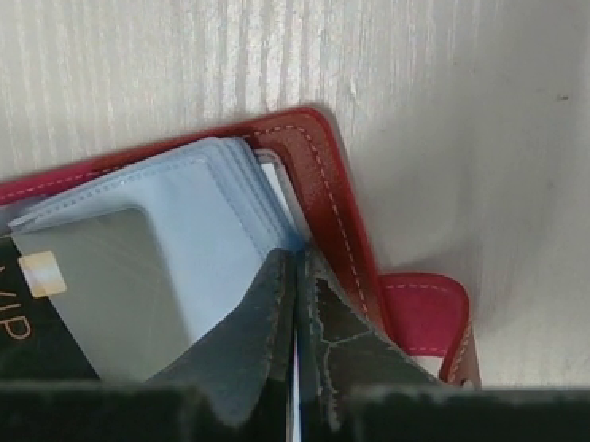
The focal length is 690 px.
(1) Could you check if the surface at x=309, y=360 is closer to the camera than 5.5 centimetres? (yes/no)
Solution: No.
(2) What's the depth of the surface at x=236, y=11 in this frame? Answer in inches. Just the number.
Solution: 5.3
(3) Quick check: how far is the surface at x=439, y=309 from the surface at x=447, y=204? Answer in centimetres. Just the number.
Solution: 2.5
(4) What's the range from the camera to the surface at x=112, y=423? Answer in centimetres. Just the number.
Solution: 3.4
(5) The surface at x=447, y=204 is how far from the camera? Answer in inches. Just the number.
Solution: 5.5
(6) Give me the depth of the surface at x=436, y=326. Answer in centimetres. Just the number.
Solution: 15.3
